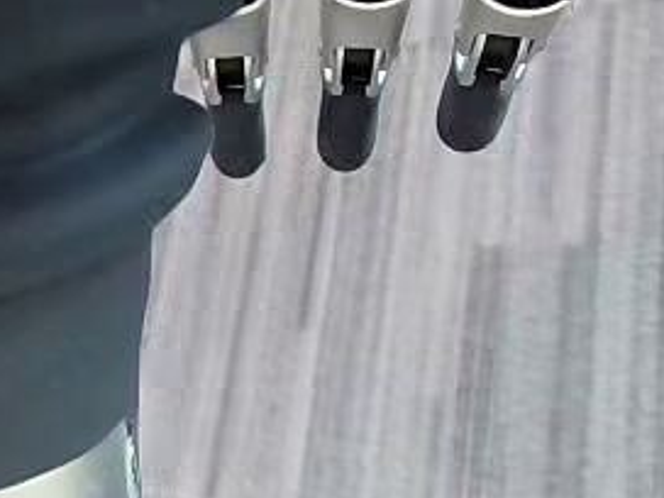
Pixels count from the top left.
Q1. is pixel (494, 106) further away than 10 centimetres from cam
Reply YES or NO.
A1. YES

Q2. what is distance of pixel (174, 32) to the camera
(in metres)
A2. 0.051 metres, roughly.

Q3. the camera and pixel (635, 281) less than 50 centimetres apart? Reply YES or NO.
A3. NO

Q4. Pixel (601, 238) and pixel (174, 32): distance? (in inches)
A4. That's roughly 25.5 inches.

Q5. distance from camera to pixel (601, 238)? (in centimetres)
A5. Roughly 65.6 centimetres.

